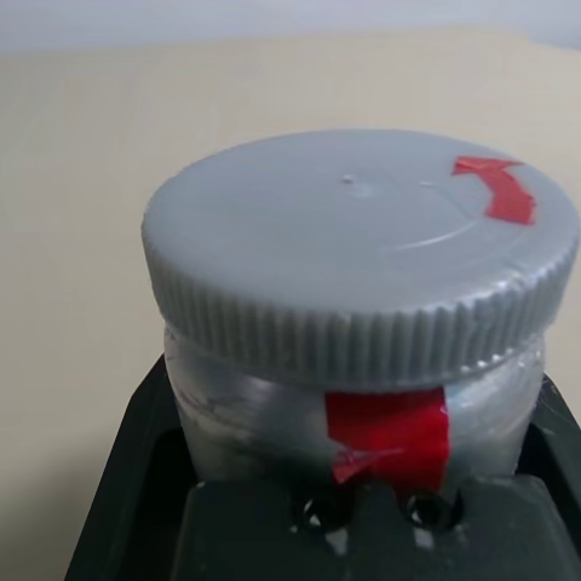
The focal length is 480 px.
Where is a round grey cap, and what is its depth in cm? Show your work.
Location: (372, 260)
Edge pixels: (147, 259), (573, 259)
Size in pixels = 573 - 147 = 426 px
True size ≈ 5.6 cm
Distance = focal length × true size / size in pixels = 480 × 5.6 / 426 = 6.3 cm
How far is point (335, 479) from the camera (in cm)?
6.5
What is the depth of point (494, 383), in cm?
6.6
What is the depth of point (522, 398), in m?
0.071
